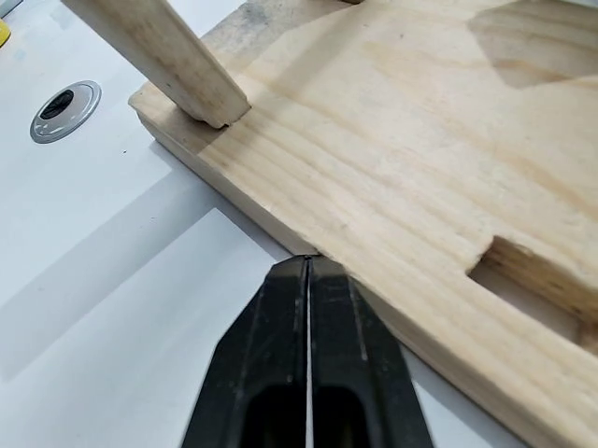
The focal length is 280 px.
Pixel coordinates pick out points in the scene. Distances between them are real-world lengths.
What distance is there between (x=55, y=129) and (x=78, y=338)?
6.19 inches

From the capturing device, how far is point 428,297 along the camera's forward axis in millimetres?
76

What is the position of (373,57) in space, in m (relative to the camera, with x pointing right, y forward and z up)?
(0.028, 0.118, 0.078)

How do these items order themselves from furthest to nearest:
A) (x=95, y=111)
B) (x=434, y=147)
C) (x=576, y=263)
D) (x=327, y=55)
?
1. (x=95, y=111)
2. (x=327, y=55)
3. (x=434, y=147)
4. (x=576, y=263)

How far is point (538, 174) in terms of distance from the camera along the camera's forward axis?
8.3 cm

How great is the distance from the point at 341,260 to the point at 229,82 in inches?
3.26

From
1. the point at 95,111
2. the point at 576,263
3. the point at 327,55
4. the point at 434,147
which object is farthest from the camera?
the point at 95,111

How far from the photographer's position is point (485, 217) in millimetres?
82

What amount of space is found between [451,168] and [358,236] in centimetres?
3.9

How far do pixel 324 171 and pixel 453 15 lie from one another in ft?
0.30

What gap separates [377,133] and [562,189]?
56mm

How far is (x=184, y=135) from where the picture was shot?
12.1cm

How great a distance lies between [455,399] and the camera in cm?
8.2

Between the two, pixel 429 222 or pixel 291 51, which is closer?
pixel 429 222

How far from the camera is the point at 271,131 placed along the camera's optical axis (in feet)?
0.37

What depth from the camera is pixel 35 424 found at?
0.346 feet

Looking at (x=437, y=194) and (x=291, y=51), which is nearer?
(x=437, y=194)

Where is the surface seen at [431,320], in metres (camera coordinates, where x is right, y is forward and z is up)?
(0.033, 0.073, -0.020)

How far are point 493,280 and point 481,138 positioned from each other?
46 mm

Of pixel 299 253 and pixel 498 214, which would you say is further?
pixel 299 253

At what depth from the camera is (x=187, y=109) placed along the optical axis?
11.4 centimetres

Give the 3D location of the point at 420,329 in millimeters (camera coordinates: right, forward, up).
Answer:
(30, 74, -22)

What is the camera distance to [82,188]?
0.16m
